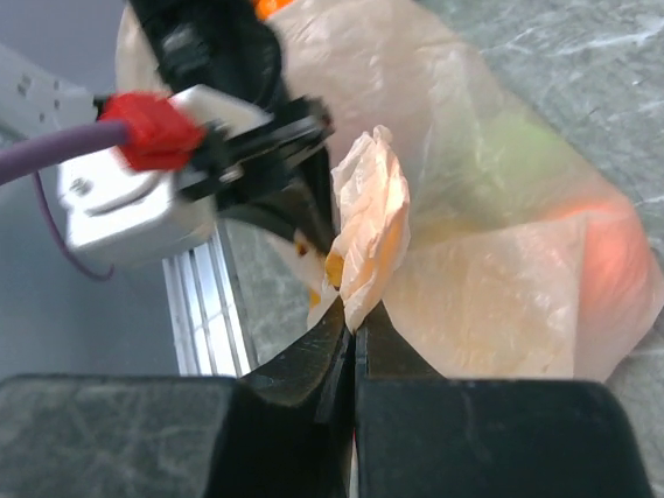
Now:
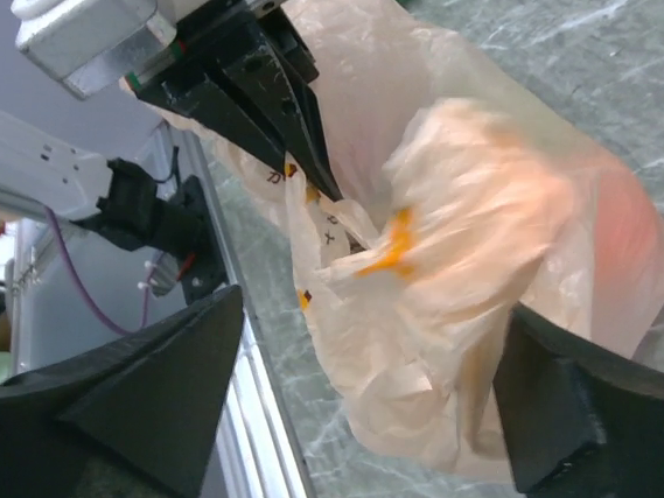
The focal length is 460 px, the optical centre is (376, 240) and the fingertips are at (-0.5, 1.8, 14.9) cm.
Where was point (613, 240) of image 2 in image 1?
[600, 280]
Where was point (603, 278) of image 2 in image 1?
[588, 313]
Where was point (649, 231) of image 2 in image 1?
[639, 271]
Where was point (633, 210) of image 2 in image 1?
[625, 251]
